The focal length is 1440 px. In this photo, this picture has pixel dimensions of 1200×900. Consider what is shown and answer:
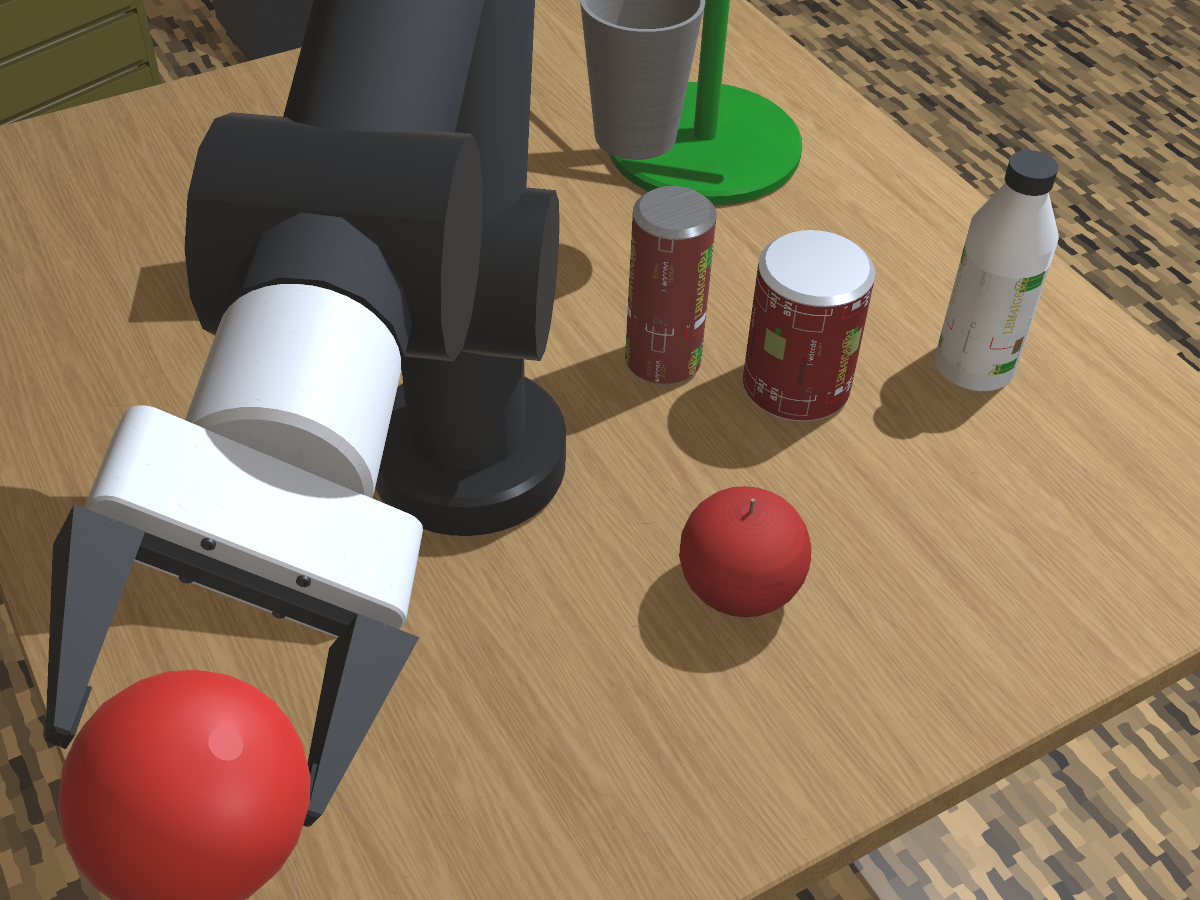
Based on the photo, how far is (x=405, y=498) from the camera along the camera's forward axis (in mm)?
879

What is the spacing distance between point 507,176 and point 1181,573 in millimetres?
480

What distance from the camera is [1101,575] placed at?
0.886 meters

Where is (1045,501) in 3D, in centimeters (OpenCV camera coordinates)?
(28.6, 3.3, 92.6)

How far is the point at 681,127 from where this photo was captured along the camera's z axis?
1.179 metres

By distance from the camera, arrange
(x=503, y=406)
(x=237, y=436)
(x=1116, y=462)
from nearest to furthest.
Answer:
1. (x=237, y=436)
2. (x=503, y=406)
3. (x=1116, y=462)

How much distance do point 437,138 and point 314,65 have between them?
0.219ft

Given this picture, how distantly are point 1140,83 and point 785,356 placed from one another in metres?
1.733

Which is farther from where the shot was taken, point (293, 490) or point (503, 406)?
point (503, 406)

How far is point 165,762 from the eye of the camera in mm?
398

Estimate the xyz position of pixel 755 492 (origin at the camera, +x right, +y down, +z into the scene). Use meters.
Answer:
(0.090, 0.025, 0.834)

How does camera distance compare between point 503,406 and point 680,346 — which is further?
point 680,346

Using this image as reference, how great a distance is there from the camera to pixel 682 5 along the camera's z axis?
3.165ft

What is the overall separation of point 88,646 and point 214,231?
19.9 cm

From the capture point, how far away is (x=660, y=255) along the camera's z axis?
90.5 centimetres

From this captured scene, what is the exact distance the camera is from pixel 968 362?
3.216 feet

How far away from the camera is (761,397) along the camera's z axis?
3.165 ft
